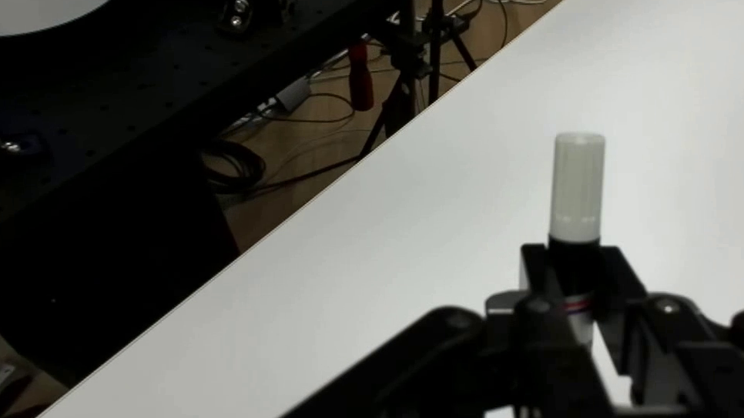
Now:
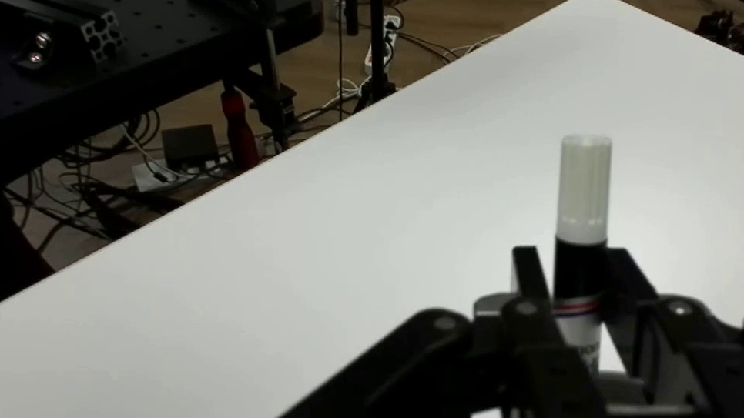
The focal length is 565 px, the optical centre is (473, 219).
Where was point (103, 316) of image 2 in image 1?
[353, 239]
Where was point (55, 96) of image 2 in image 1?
[263, 55]
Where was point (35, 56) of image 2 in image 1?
[236, 19]
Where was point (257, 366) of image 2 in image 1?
[486, 272]
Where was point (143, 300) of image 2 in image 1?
[379, 225]
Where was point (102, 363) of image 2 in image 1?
[367, 275]
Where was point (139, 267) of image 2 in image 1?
[365, 199]
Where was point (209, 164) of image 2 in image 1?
[261, 105]
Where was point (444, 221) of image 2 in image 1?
hidden
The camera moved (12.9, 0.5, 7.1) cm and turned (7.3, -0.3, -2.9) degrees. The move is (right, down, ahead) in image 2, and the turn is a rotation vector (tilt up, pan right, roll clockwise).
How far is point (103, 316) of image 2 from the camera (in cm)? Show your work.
In image 1: (353, 239)
Lens distortion: small
With the camera's turn undone = (353, 239) rotated by (-7.3, 0.3, 2.9) degrees = (352, 306)
Shift in x = 352 − 103 = 249 px
Pixels from centre = 352 − 473 = -121 px
Depth = (focal length × move right − pixels from centre × move ahead) / shift = (565 × 12.9 − (-121) × 7.1) / 249 = (7288.5 − (-859.1)) / 249 = 8147.6 / 249 = 32.7 cm
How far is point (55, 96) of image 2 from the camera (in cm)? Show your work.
In image 1: (263, 55)
Lens distortion: small
With the camera's turn undone = (263, 55) rotated by (-7.3, 0.3, 2.9) degrees = (279, 121)
Shift in x = 279 − 55 = 224 px
Pixels from centre = 279 − 473 = -194 px
Depth = (focal length × move right − pixels from centre × move ahead) / shift = (565 × 12.9 − (-194) × 7.1) / 224 = (7288.5 − (-1377.4)) / 224 = 8665.9 / 224 = 38.7 cm
